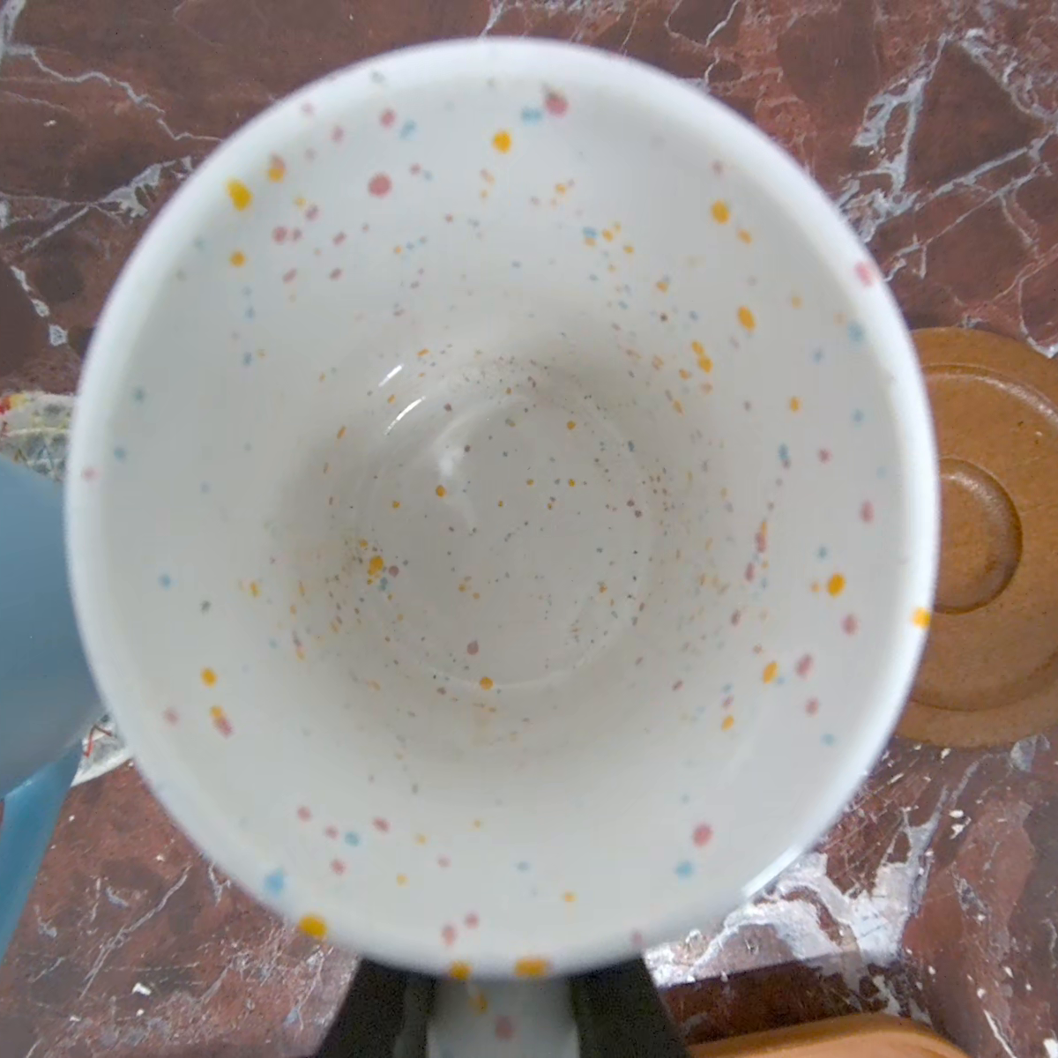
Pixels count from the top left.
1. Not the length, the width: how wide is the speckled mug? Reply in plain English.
A gripper closing on the speckled mug needs an opening of about 3.5in.
